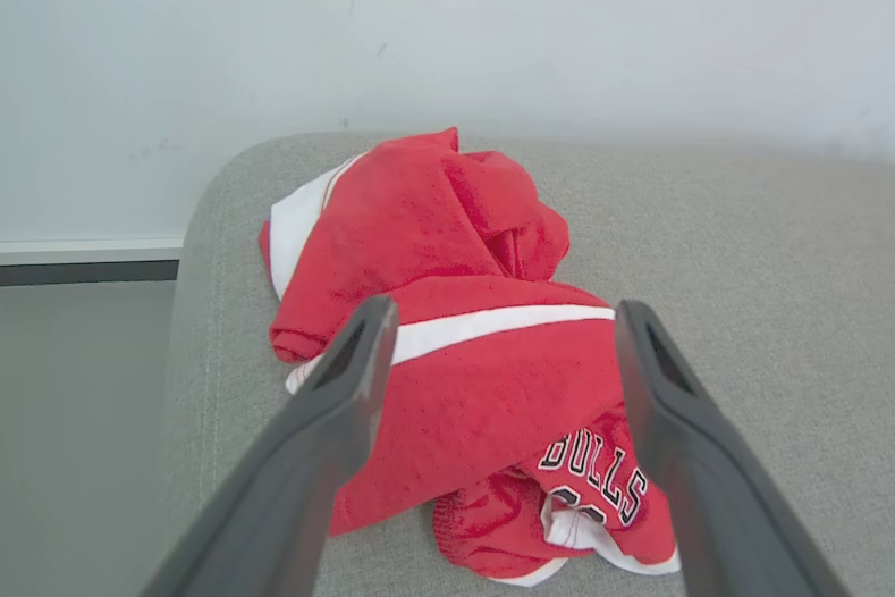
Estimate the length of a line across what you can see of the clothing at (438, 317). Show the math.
Actual size ≈ 21.4 cm
Endpoints: (388, 141), (515, 585)
Size in the image = √((515 − 388)² + (585 − 141)²) = 462 px
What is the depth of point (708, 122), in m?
0.69
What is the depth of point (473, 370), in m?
0.21
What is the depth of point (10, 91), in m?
0.48
